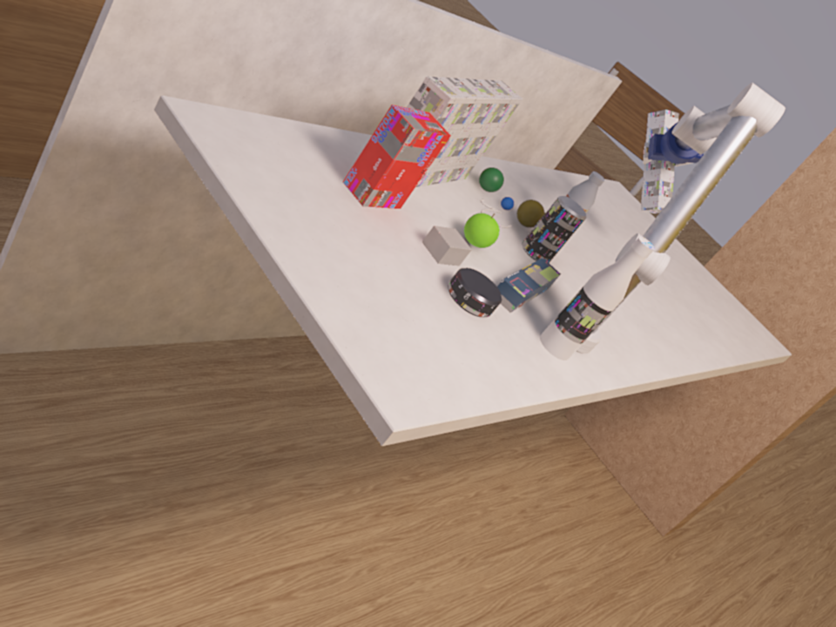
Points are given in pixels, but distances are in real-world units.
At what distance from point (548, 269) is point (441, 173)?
278 mm

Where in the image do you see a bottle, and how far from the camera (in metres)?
(593,303), 1.352 metres

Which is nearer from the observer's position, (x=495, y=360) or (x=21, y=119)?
(x=495, y=360)

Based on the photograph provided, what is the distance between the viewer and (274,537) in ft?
6.136

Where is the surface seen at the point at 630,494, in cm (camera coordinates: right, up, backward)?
(68.5, -58.4, -281.4)

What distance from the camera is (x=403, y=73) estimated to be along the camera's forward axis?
74.43 inches

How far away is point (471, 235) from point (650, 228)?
0.308 m

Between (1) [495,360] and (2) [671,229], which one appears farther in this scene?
(2) [671,229]

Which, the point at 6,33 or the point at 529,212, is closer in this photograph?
the point at 529,212

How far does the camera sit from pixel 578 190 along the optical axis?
173.2 centimetres

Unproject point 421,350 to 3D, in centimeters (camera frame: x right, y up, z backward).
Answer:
(0.4, -5.1, -119.2)

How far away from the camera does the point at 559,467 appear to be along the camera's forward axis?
271.2cm

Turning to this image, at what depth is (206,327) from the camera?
2175 millimetres

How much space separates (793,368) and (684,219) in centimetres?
131.1

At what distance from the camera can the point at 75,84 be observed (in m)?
1.459

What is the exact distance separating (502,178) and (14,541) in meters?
1.133

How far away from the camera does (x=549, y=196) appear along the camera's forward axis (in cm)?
199.4

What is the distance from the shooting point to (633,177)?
5948 millimetres
